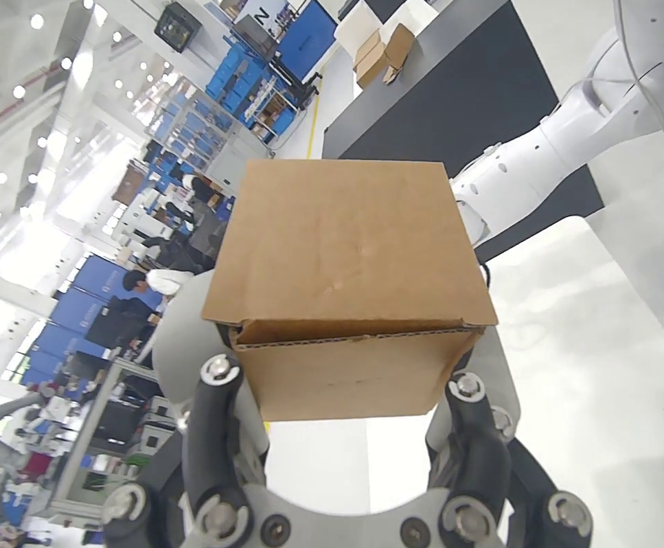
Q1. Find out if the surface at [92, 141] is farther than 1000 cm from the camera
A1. no

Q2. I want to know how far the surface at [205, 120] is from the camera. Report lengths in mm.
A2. 6368 mm

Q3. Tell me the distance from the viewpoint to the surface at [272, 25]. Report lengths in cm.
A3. 690.3 cm

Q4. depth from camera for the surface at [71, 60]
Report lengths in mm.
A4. 6918 mm

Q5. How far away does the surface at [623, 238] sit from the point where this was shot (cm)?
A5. 116.8 cm

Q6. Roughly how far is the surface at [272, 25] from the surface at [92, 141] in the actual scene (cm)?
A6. 448.5 cm

